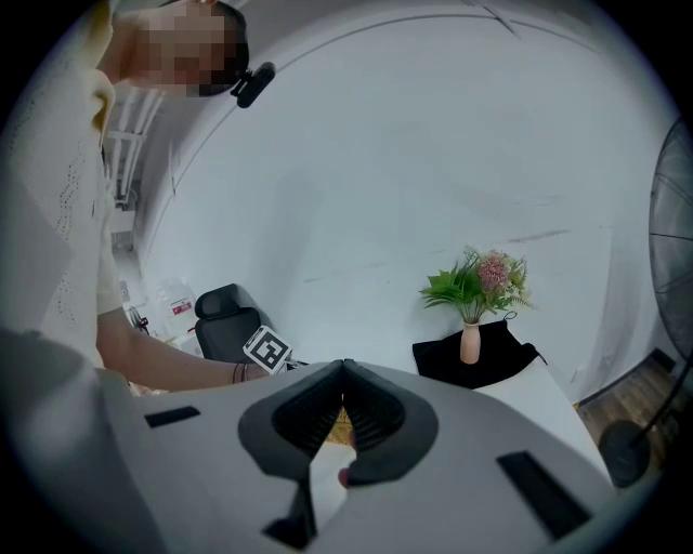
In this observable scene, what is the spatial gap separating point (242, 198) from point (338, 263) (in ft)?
1.966

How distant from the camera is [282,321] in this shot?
2.468 feet

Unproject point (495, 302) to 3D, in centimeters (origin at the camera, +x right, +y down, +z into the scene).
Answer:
(34.7, 5.5, 30.3)

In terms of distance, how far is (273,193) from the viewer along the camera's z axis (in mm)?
611

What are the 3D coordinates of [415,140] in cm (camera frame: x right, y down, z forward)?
(21.5, -43.6, 39.9)

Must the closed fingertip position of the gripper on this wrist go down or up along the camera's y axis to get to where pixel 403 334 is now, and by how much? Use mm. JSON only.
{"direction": "down", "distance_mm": 149}

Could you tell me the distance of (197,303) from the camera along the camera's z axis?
0.769 meters

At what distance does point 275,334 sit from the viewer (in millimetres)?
284

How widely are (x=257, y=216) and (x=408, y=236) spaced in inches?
25.46

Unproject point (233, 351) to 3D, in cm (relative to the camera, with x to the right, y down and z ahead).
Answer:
(-63.8, 40.7, 77.2)

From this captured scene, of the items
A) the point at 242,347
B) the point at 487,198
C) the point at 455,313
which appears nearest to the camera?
the point at 487,198

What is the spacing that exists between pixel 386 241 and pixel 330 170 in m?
0.320

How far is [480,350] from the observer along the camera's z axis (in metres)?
0.390

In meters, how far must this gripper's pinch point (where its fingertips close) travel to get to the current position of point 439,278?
0.371

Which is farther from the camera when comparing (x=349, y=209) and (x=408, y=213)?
(x=349, y=209)

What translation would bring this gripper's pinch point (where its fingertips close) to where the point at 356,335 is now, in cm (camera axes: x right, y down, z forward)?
(4.7, 17.1, 51.7)

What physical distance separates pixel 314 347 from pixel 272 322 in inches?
10.18

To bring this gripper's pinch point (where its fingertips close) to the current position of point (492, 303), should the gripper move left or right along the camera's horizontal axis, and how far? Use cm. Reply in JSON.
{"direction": "right", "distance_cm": 34.7}

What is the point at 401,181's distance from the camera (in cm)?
45.0

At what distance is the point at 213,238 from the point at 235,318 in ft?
1.669

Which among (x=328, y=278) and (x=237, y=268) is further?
(x=237, y=268)

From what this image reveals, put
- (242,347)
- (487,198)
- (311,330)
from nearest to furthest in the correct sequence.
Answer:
(487,198) < (311,330) < (242,347)

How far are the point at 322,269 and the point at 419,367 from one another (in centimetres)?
46.7

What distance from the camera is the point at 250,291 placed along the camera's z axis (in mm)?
789

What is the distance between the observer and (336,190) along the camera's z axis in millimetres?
526

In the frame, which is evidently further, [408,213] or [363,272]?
[363,272]

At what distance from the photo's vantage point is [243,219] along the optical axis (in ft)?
2.301
